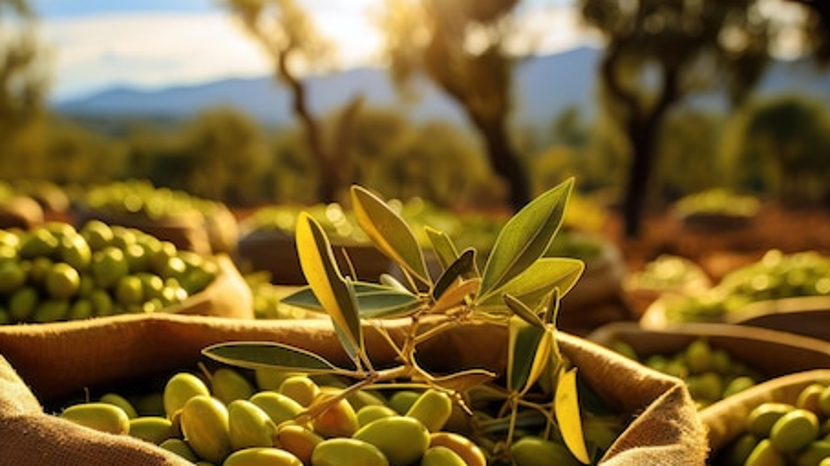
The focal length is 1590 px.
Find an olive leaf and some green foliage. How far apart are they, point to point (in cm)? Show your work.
Olive leaf: at (329, 284), depth ≈ 56.3 cm
Green foliage: at (443, 309), depth ≈ 58.5 cm
Gap across the image ≈ 4.2 cm
Depth gap = 58.5 - 56.3 = 2.2 cm
Straight-line distance = √(gap across the image² + depth gap²) = √(4.2² + 2.2²) = 4.7 cm
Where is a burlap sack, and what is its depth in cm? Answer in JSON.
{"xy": [741, 348], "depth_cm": 98.7}
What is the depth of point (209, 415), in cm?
56.1
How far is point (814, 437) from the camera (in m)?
0.748
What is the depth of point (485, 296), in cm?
57.9
